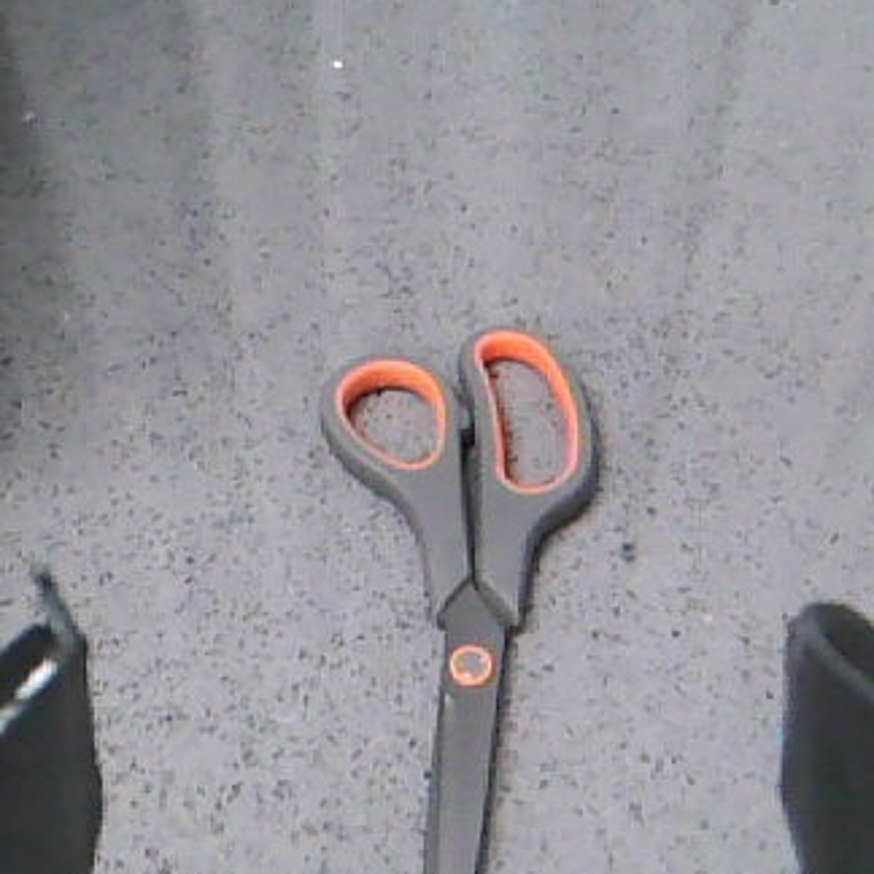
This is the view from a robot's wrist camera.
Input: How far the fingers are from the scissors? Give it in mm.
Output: 235
